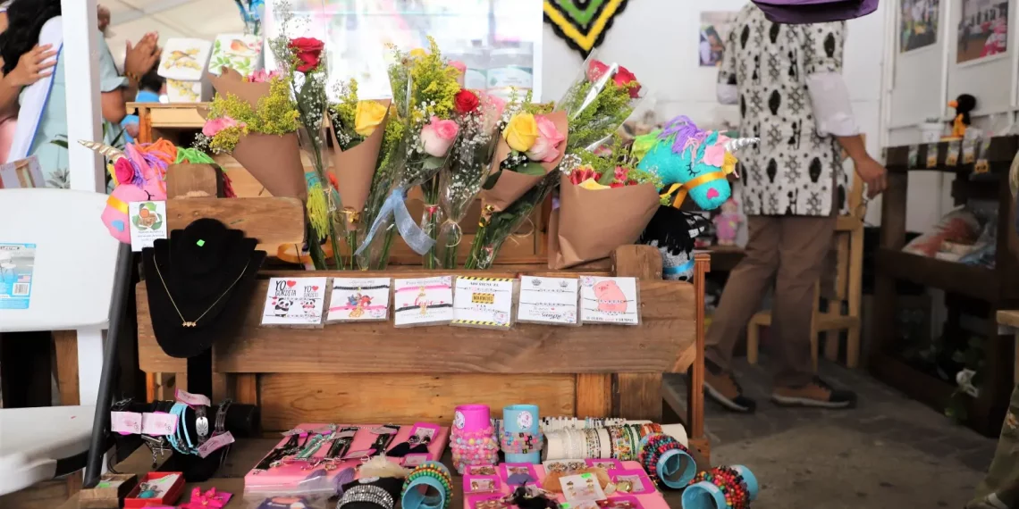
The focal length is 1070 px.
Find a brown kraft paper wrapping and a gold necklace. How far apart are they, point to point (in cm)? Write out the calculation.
Brown kraft paper wrapping: pixel (265, 146), depth: about 176.0 cm
Gold necklace: pixel (210, 307), depth: about 166.2 cm
Offset across the image: about 26.6 cm
Depth offset = 176.0 - 166.2 = 9.8 cm
Straight-line distance = sqrt(offset across the image^2 + depth offset^2) = sqrt(26.6^2 + 9.8^2) = 28.3 cm
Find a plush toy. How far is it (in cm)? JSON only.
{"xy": [694, 162], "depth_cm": 186.4}
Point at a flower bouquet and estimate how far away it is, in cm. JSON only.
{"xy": [419, 144], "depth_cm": 176.1}
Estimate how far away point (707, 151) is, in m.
1.863
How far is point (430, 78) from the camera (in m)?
1.760
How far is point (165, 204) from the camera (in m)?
1.741
